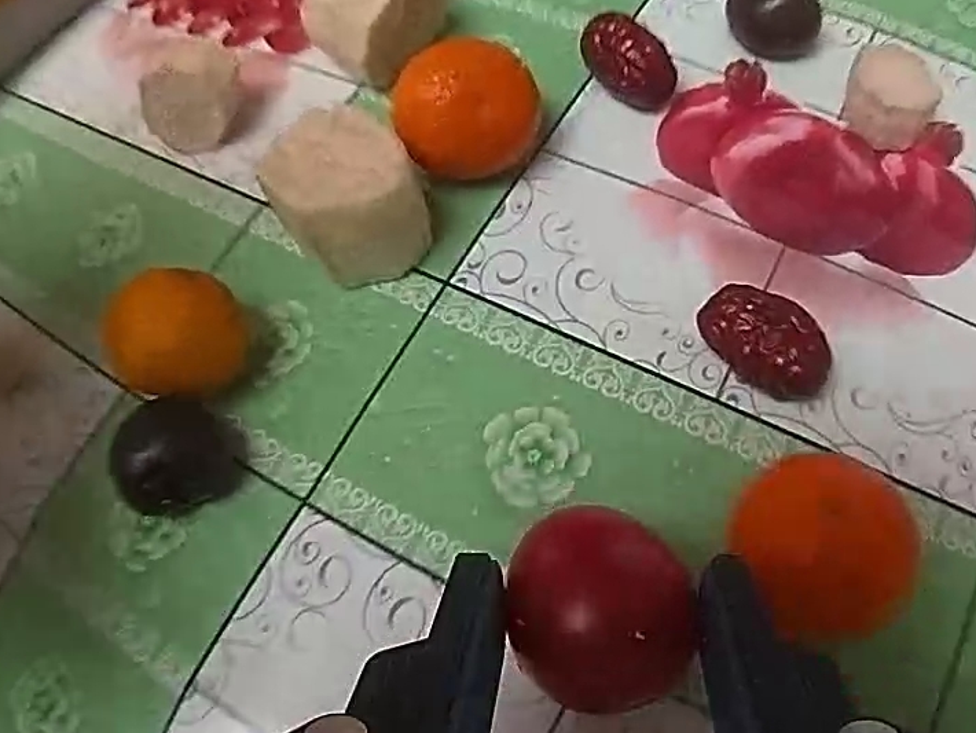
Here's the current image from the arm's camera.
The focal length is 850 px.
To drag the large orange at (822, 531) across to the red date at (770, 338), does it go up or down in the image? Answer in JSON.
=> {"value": "up"}
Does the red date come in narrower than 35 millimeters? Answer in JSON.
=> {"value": true}
